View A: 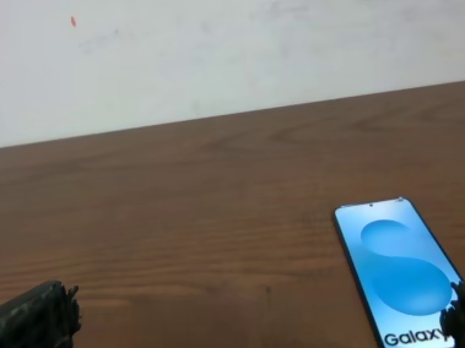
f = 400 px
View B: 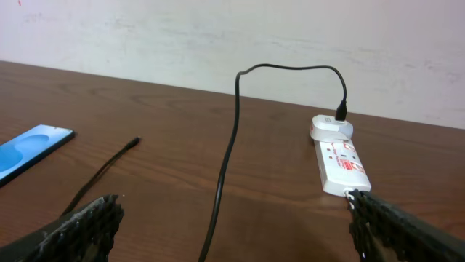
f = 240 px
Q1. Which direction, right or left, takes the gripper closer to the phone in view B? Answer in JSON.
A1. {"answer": "left"}

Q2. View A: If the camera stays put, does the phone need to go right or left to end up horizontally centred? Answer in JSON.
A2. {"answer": "left"}

